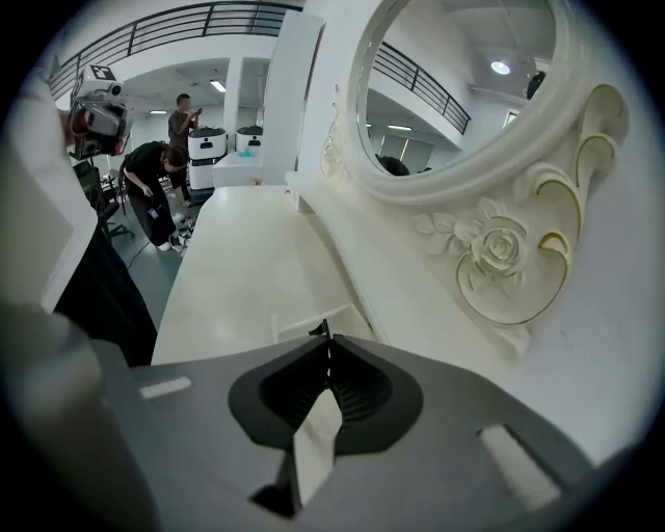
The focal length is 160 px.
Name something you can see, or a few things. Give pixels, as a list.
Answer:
- mirror (458, 83)

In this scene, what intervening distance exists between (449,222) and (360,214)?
0.19m

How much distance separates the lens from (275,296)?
0.25 metres

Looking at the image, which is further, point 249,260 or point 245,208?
point 245,208

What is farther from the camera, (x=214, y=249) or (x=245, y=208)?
(x=245, y=208)

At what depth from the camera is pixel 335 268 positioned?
1.092ft

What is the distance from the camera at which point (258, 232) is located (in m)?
0.38

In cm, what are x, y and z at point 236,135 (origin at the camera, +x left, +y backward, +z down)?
(138.0, -165.0, -181.6)

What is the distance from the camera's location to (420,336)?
0.15m

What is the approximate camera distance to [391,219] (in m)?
0.28

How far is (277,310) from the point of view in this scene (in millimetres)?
235

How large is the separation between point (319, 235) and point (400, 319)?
0.31m

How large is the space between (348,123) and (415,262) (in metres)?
0.42

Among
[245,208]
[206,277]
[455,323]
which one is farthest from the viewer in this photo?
[245,208]

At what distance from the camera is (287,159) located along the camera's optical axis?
1005 mm

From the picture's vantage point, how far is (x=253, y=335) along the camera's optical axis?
0.20 meters

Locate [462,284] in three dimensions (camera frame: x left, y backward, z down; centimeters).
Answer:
(-17.0, -17.0, 2.8)

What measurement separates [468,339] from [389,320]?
0.11 metres
